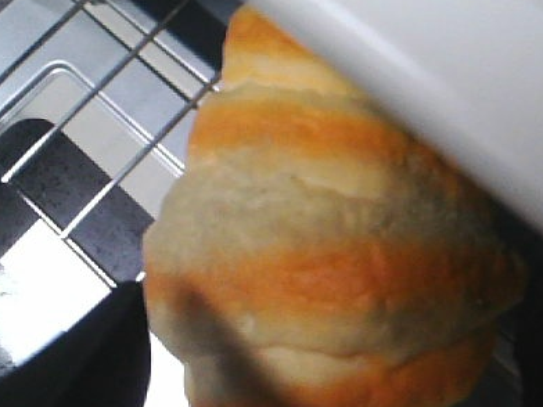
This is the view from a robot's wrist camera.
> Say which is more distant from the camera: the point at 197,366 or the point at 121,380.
The point at 197,366.
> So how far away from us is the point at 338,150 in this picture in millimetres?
Roughly 111 millimeters.
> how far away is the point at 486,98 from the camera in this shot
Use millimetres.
Roughly 67 millimeters.
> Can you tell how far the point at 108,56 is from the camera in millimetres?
Roughly 238 millimeters.
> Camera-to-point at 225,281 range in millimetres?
Roughly 115 millimeters.
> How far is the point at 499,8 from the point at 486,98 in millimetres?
Roughly 9 millimeters.
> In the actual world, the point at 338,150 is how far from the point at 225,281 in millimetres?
Roughly 29 millimeters.
